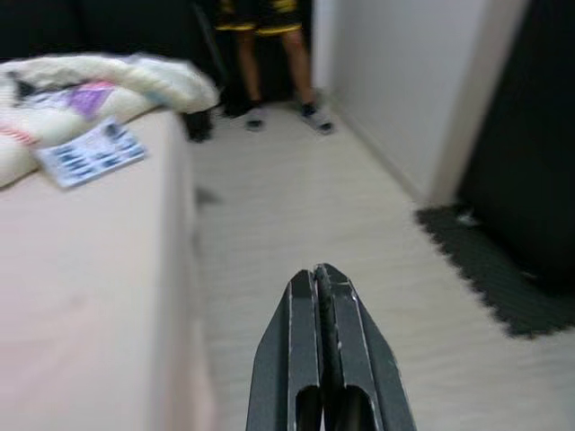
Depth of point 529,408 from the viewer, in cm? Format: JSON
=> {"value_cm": 86.1}
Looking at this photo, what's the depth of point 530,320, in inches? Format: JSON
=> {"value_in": 41.6}
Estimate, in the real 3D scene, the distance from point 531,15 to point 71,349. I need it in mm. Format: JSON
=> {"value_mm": 1321}
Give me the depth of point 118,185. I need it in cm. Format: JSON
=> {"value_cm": 81.2}
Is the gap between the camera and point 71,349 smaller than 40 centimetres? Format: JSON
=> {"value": false}
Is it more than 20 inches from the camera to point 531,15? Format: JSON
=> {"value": true}
